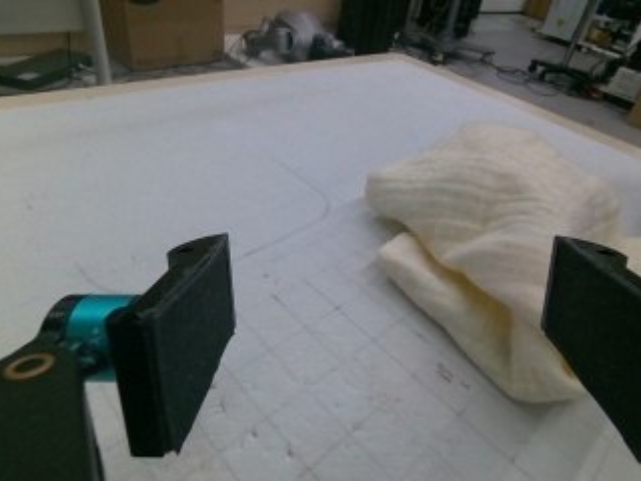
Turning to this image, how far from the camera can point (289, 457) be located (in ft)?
0.496

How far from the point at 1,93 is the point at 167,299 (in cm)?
222.2

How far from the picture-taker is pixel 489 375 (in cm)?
18.5

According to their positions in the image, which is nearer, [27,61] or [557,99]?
[27,61]

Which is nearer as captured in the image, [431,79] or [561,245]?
[561,245]

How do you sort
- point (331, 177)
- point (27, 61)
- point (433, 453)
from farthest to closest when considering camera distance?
point (27, 61)
point (331, 177)
point (433, 453)

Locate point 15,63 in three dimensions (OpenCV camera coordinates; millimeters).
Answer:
(-1339, -780, 1984)

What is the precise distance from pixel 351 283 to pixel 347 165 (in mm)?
129

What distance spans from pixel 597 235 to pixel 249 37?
2653 millimetres

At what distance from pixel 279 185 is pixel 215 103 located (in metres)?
0.142

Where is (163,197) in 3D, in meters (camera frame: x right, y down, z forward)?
(-0.093, -0.026, 0.265)

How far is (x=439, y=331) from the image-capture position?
0.672ft

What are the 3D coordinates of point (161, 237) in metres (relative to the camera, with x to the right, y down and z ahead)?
(-0.084, -0.002, 0.236)

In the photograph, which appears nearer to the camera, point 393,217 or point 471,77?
point 393,217

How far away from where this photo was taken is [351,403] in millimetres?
170

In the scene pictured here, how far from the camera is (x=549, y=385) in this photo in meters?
0.167

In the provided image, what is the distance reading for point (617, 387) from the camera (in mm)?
72

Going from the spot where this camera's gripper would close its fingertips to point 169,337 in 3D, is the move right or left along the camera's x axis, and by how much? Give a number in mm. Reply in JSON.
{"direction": "left", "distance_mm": 41}

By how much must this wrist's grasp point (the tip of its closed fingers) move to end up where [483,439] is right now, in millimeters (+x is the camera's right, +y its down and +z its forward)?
(46, 69, 51)

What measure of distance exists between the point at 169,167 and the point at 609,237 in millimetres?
266

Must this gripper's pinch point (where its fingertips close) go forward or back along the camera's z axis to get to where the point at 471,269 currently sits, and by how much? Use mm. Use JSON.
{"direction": "forward", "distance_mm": 80}

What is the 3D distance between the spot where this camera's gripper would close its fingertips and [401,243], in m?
0.121

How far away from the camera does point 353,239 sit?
0.254 meters

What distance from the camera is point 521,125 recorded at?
0.443 metres

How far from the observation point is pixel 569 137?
1.438 feet

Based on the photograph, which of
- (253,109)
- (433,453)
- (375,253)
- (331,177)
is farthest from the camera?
(253,109)

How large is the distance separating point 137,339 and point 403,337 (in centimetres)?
15.2
